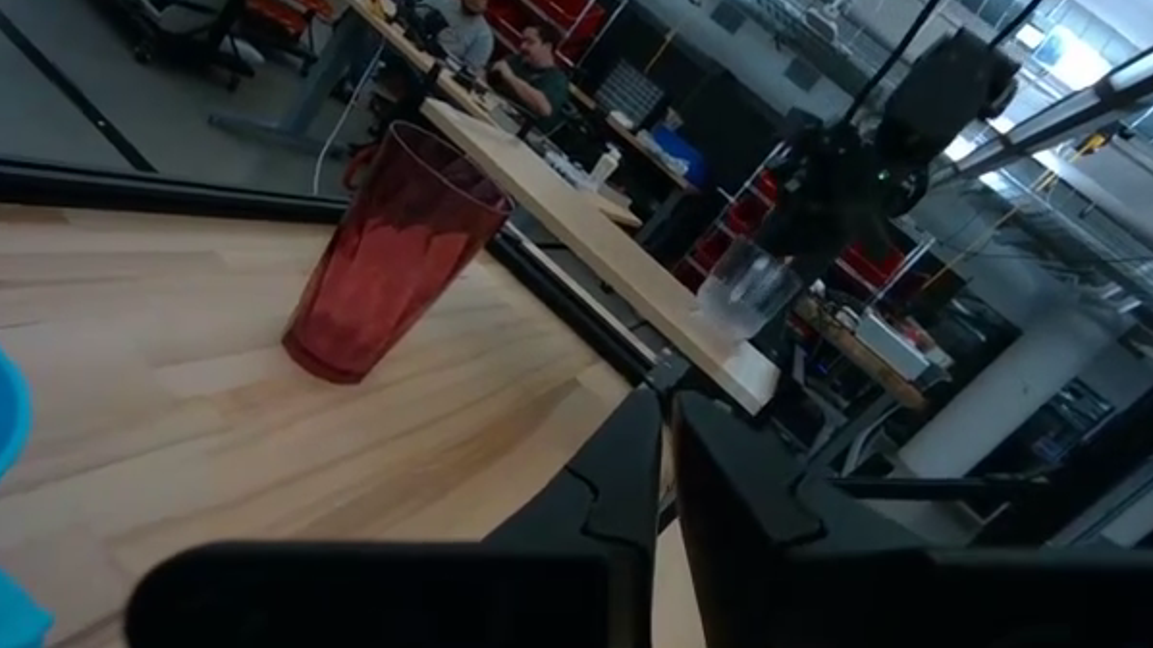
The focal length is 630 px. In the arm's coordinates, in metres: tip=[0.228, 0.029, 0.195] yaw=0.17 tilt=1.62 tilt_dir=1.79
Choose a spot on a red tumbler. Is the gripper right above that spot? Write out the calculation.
Red tumbler: at (429, 211)
Going straight down, the gripper lands: below the image
Offset right in the image ≈ -0.094 m
Offset up in the image ≈ 0.266 m
Image right, in the arm's axes = (cos(yaw), sin(yaw)) = (cos(0.17), sin(0.17)) = (0.986, 0.169)
Image up, in the arm's axes = (-sin(yaw), cos(yaw)) = (-0.169, 0.986)
Move = offset right × image right + offset up × image up = -0.094 × (0.986, 0.169) + 0.266 × (-0.169, 0.986) = (-0.138, 0.246) m
Target = tip + move = (0.228, 0.029) + (-0.138, 0.246) = (0.090, 0.275) m
Length of the move = √((-0.138)² + 0.246²) = 0.282 m
Lined up (within 0.02 m)? 0.282 ≥ 0.02, so no
